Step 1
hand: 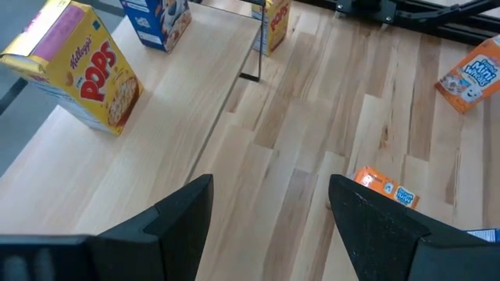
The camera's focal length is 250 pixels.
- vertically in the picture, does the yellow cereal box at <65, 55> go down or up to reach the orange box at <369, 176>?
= down
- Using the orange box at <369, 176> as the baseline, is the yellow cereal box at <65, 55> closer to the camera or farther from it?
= closer
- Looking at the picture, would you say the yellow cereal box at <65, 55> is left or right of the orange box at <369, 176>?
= left
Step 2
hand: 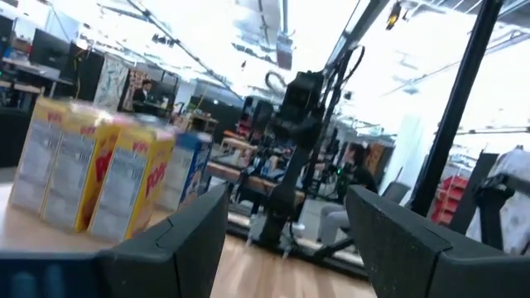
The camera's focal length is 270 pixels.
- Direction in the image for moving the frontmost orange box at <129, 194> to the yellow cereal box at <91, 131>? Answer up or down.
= up
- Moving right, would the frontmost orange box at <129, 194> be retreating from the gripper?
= No
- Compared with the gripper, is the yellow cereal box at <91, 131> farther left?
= Yes
